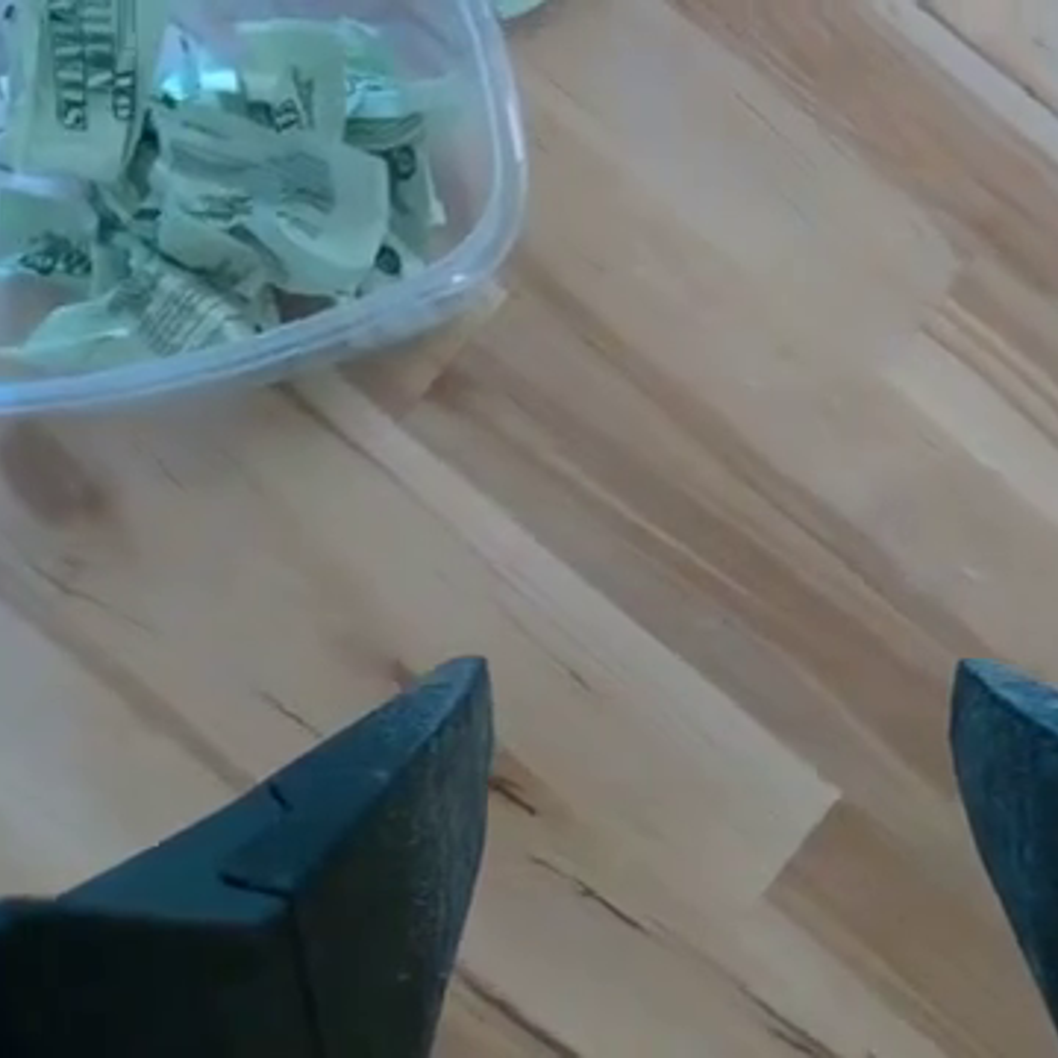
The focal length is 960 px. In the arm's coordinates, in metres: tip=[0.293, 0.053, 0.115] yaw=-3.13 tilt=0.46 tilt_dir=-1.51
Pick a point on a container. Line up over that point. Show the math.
Container: at (160, 177)
Spot straight below the gripper: (700, 655)
Offset right in the image ≈ -0.124 m
Offset up in the image ≈ 0.108 m
Image right, in the arm's axes = (cos(yaw), sin(yaw)) = (cos(-3.13), sin(-3.13)) = (-1.000, -0.012)
Image up, in the arm's axes = (-sin(yaw), cos(yaw)) = (0.012, -1.000)
Move = offset right × image right + offset up × image up = -0.124 × (-1.000, -0.012) + 0.108 × (0.012, -1.000) = (0.125, -0.107) m
Target = tip + move = (0.293, 0.053) + (0.125, -0.107) = (0.418, -0.054) m
Distance to move = √(0.125² + (-0.107)²) = 0.165 m
Lined up before moving (within 0.02 m)? 0.165 ≥ 0.02, so no
